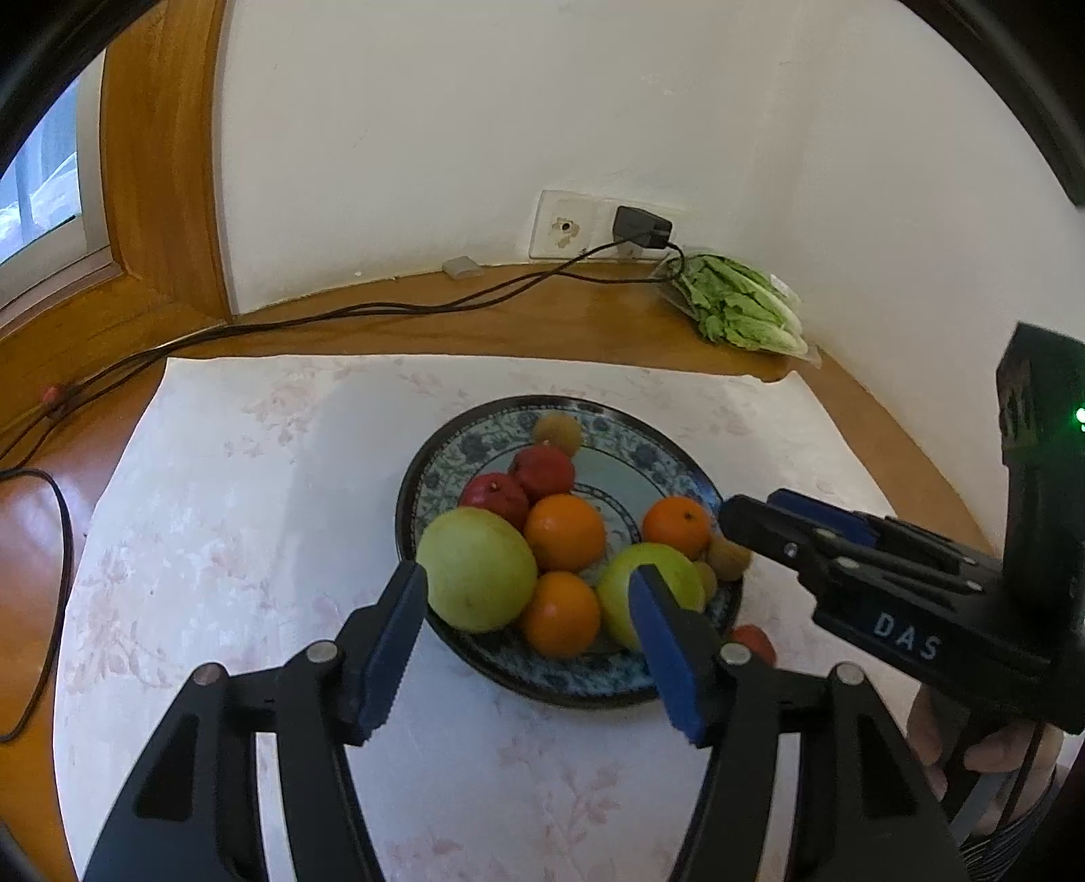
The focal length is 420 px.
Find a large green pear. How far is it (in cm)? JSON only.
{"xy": [475, 570], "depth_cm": 13.7}
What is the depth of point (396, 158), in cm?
28.6
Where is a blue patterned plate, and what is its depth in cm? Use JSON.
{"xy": [631, 686], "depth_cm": 14.8}
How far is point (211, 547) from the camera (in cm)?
15.7
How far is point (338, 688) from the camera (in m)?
0.066
